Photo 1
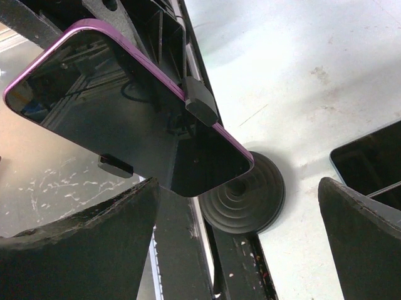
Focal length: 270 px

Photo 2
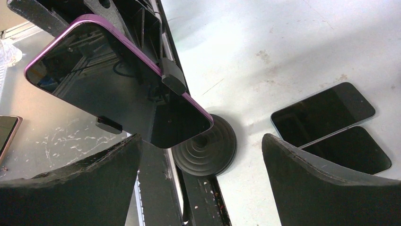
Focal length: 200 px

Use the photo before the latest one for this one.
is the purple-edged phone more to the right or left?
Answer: left
